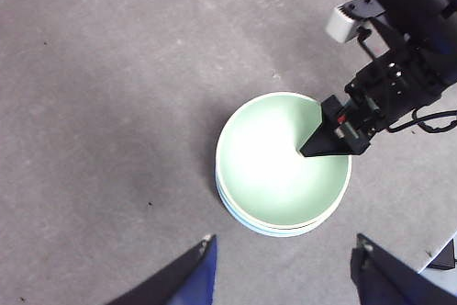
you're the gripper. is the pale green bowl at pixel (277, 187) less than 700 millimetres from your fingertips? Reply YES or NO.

YES

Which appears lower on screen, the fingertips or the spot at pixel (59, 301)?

the spot at pixel (59, 301)

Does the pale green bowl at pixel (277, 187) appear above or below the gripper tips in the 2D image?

above

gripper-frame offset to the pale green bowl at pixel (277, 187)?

8 millimetres left / 102 millimetres down / 281 millimetres forward

